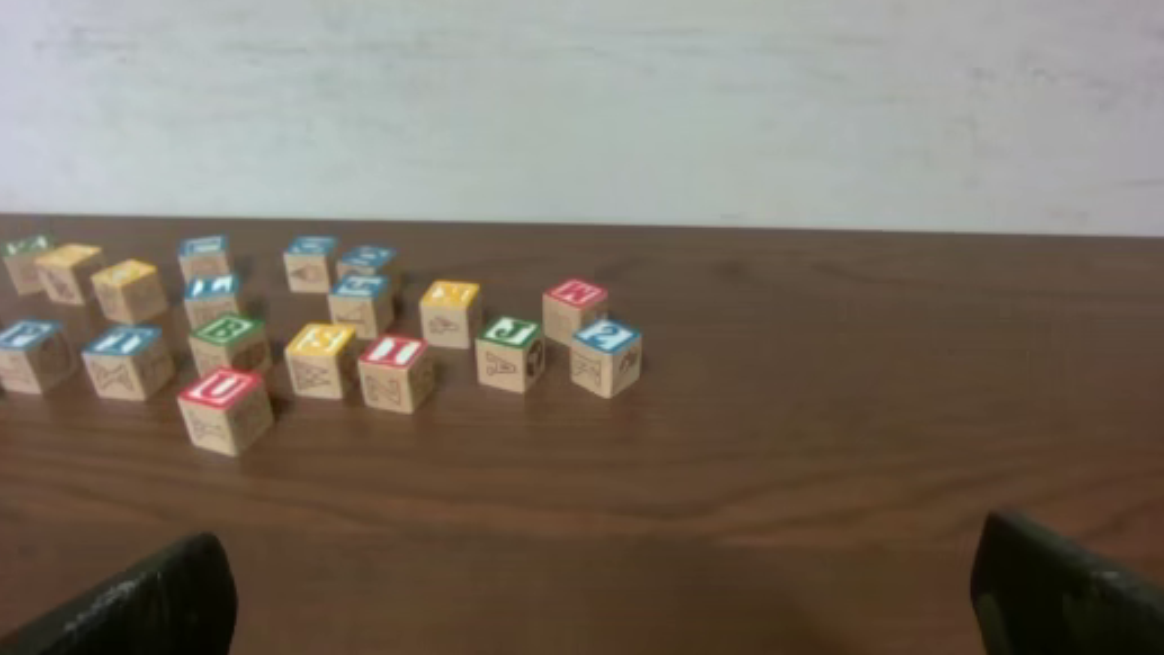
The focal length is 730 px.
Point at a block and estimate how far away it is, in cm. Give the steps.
Position in the image: (226, 408)
Endpoints: (214, 372), (240, 451)
Size in pixels = √((240 - 214)² + (451 - 372)²) = 83 px
True size ≈ 4.3 cm
Distance = focal length · true size / size in pixels = 730 · 4.3 / 83 = 37.8 cm
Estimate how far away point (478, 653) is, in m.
0.273
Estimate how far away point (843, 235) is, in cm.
60.6
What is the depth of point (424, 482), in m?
0.351
